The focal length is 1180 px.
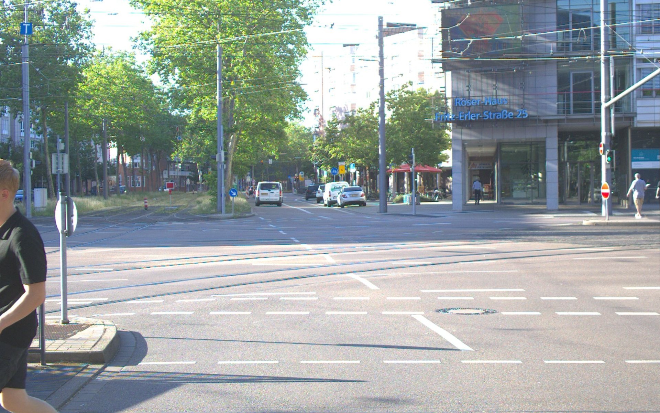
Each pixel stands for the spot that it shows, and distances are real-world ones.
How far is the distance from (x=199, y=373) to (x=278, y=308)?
17.2ft

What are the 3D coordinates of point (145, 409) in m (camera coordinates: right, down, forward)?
(-1.28, 1.44, 8.25)

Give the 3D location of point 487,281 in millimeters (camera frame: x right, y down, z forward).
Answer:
(2534, 1248, 18651)

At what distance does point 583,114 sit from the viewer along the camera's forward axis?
6123 centimetres

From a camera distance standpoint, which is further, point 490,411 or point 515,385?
point 515,385

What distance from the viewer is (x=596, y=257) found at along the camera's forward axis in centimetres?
2396

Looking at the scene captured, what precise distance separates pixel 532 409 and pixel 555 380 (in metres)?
1.16

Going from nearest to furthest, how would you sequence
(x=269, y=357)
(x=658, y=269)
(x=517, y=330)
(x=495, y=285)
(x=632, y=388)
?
(x=632, y=388) < (x=269, y=357) < (x=517, y=330) < (x=495, y=285) < (x=658, y=269)

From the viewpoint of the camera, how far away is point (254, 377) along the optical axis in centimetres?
951

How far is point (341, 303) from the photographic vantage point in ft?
51.2

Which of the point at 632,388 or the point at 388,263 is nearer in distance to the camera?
the point at 632,388

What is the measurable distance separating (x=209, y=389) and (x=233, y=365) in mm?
1190

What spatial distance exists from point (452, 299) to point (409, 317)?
7.05 feet

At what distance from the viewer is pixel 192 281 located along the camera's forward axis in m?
19.5

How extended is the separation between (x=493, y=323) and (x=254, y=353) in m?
3.58

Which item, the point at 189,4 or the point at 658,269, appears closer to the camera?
the point at 658,269

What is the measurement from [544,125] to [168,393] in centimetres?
5585

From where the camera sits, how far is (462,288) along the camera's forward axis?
1747cm

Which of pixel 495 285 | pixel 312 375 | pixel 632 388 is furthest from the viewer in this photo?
pixel 495 285

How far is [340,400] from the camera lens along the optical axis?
851 cm

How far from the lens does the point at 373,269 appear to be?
21650 mm

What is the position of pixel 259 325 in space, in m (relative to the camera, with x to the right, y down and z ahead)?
(-0.76, 1.36, 13.05)

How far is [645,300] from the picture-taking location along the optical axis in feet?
52.1
